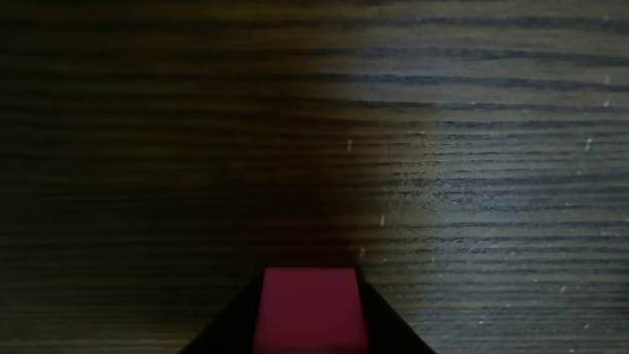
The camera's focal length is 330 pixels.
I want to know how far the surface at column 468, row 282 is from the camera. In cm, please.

9.7 cm

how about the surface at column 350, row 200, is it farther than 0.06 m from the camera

yes

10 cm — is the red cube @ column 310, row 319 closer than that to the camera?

yes

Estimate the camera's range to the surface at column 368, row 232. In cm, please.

9.1 cm

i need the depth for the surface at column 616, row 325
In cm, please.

10.4 cm

